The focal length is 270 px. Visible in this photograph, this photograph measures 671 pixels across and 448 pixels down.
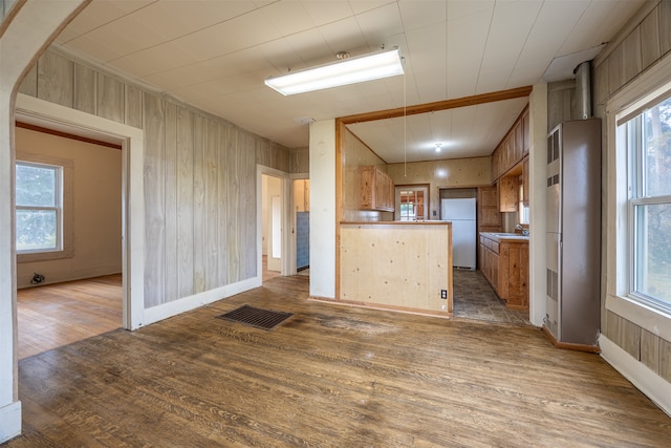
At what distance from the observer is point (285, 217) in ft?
18.9

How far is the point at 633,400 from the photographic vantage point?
177 cm

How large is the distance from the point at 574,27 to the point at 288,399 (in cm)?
345

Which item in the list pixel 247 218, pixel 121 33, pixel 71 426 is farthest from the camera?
pixel 247 218

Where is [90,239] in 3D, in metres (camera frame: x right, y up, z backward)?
(-5.12, -0.33, -5.59)

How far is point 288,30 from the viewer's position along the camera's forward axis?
212 centimetres

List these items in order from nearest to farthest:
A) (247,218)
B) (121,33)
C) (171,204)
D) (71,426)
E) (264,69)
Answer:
(71,426)
(121,33)
(264,69)
(171,204)
(247,218)

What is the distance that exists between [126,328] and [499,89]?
4.96 metres

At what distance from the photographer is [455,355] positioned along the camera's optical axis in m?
2.39

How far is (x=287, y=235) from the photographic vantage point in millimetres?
5844

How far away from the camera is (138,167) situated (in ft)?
9.68

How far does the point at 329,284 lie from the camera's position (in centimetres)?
400

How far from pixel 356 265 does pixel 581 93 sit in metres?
3.03

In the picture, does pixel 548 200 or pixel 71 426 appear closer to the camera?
pixel 71 426

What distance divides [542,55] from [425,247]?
2234mm

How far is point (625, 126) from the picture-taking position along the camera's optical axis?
212 cm

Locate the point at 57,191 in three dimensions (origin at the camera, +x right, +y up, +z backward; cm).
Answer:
(-534, 62, -512)

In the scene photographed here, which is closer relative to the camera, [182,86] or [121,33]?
[121,33]

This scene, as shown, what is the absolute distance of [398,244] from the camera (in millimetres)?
3629

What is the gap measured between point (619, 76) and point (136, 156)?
453 centimetres

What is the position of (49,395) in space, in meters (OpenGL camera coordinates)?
(-1.97, -1.18, -1.84)

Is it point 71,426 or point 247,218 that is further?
point 247,218

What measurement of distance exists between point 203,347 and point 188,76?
275cm
